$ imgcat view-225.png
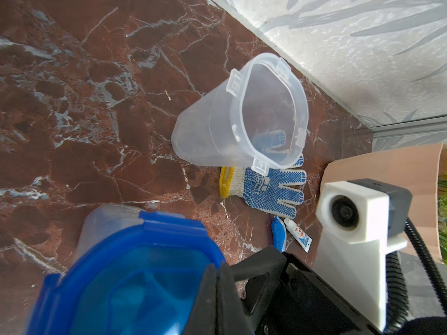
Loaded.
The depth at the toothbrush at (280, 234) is 340 millimeters.
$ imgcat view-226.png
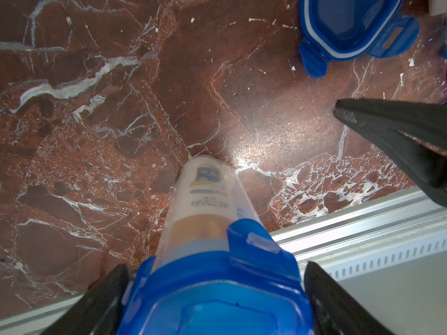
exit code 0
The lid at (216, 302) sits 65 millimeters from the camera.
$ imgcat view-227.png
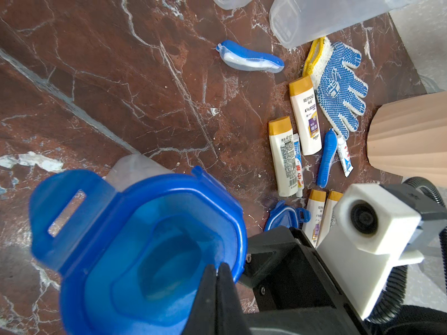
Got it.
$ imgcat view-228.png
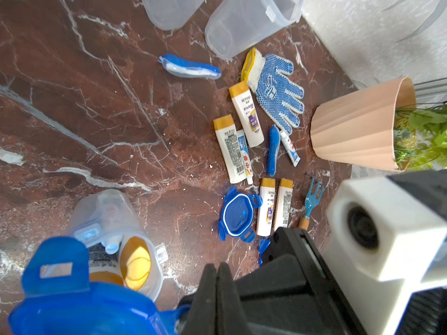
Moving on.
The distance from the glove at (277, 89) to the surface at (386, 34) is 384 millimeters.
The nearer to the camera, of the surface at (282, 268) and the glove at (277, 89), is the surface at (282, 268).
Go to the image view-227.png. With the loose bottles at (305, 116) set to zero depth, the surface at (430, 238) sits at -196 millimeters.
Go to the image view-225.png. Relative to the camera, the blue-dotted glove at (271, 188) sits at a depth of 340 millimeters.
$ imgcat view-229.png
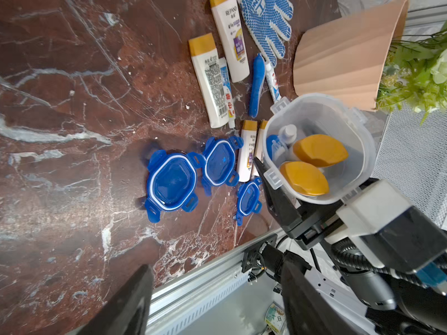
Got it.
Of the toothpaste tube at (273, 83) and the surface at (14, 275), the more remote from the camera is the toothpaste tube at (273, 83).
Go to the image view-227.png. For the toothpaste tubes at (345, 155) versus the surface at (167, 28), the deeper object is the toothpaste tubes at (345, 155).
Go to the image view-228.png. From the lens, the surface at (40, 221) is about 212 millimeters away.
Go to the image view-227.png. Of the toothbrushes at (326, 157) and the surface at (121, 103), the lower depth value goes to the surface at (121, 103).
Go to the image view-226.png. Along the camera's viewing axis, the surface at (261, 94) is 184 millimeters out.
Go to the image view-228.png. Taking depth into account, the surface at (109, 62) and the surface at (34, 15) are 78 millimeters apart.
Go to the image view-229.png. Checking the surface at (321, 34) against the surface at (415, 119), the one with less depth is the surface at (321, 34).
